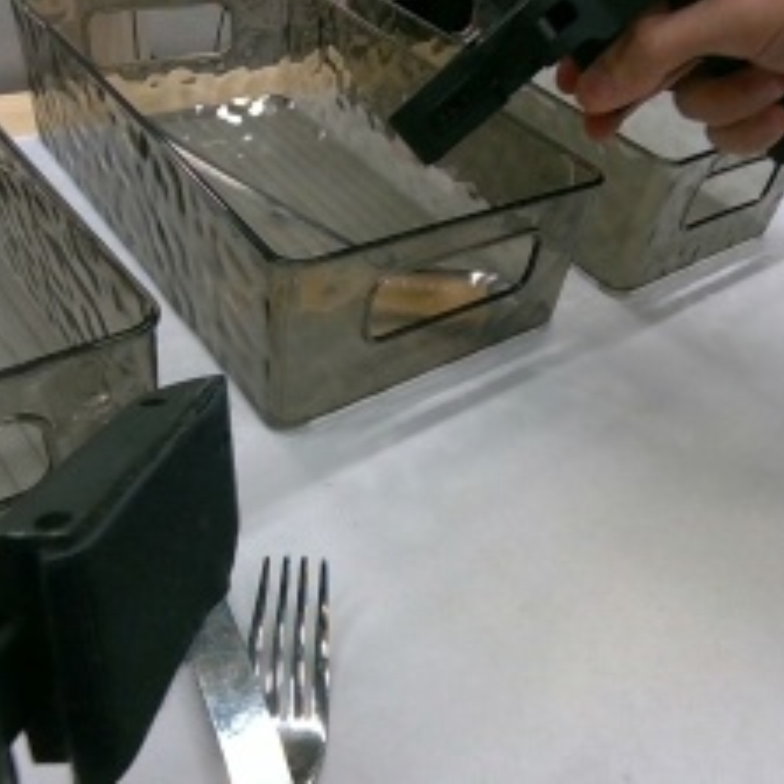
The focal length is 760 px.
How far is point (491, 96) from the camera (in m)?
0.262
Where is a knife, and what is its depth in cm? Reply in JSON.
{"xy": [218, 663], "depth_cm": 20.8}
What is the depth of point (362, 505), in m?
0.262
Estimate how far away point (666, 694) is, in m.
0.229
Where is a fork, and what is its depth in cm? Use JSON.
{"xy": [292, 666], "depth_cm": 21.5}
